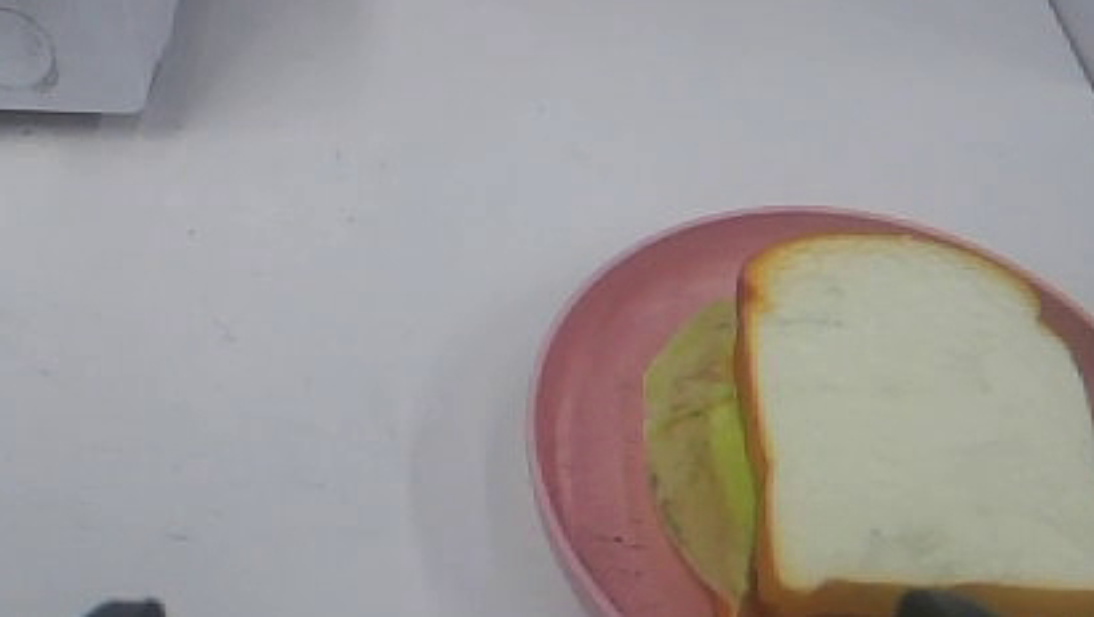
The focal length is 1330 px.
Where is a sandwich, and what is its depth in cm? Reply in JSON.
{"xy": [868, 426], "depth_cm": 38.8}
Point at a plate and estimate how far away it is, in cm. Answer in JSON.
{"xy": [649, 604], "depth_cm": 40.1}
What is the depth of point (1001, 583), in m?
0.357
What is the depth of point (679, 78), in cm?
57.1
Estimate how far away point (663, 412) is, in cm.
42.8
